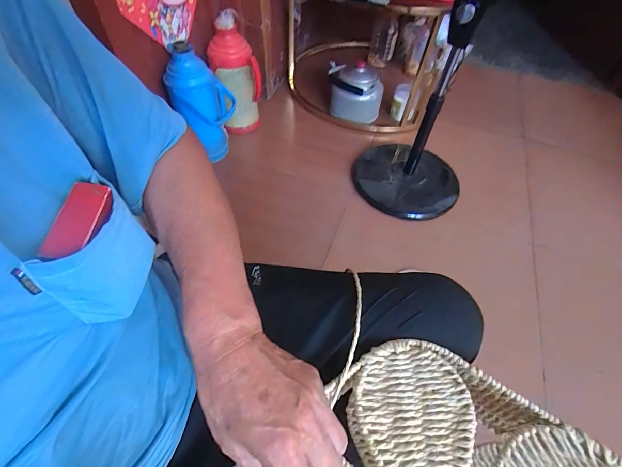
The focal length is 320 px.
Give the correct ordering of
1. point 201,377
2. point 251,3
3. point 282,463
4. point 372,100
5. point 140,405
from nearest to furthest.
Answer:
point 282,463
point 201,377
point 140,405
point 251,3
point 372,100

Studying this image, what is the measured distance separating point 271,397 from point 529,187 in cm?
128.9

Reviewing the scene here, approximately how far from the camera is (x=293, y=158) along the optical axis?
46.65 inches

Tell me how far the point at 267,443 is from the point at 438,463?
0.17m

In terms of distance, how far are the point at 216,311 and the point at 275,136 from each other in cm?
105.5

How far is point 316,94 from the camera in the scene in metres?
1.31

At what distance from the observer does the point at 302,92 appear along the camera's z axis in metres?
1.36

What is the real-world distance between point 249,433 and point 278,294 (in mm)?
216

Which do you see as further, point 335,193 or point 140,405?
point 335,193

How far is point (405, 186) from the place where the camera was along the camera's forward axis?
1.13 meters

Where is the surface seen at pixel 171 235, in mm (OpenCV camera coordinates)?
(-134, 2, 309)

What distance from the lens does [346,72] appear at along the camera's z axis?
121.1 cm

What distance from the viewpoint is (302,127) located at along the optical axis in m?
1.27

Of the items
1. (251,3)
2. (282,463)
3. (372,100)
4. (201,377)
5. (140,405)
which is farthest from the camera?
(372,100)

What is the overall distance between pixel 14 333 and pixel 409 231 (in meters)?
0.99

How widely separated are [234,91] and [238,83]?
3.3cm

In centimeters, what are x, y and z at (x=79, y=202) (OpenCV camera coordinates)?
(-15.4, -2.0, 21.4)

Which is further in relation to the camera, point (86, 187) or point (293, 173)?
point (293, 173)

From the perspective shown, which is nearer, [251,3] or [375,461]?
[375,461]

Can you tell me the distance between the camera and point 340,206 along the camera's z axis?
1.08 meters

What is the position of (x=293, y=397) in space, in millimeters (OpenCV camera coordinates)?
(-13, 121, 237)

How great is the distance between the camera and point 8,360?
20.1 cm

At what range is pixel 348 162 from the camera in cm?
119.5
